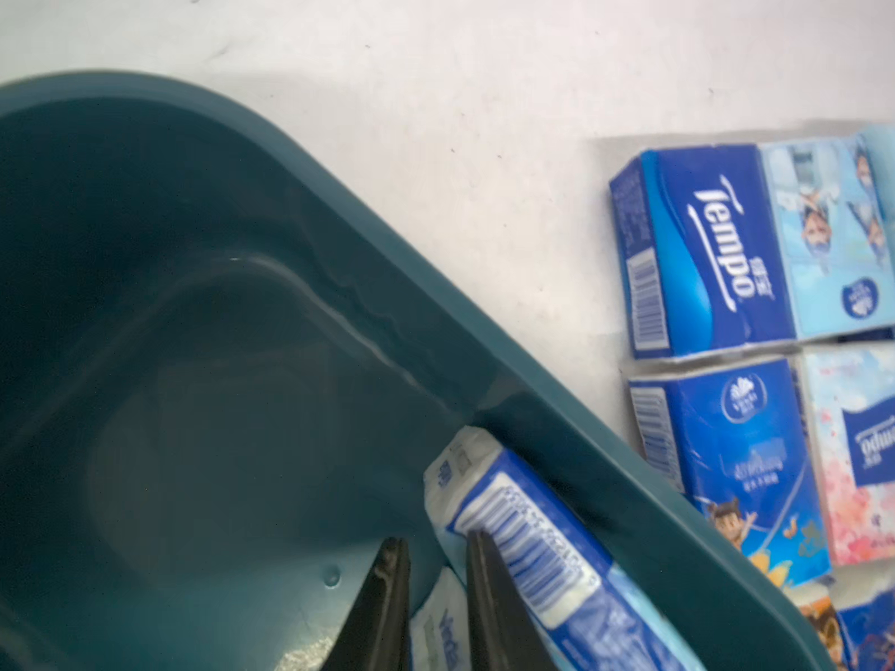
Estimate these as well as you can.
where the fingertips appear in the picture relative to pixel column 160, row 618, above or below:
above
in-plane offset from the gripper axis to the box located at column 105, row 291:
left 0.100 m; up 0.047 m
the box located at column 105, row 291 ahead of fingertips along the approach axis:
0.048 m
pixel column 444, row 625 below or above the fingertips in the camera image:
below
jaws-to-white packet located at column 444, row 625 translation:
right 0.005 m; down 0.027 m; back 0.002 m
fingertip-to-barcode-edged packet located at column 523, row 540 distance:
0.024 m
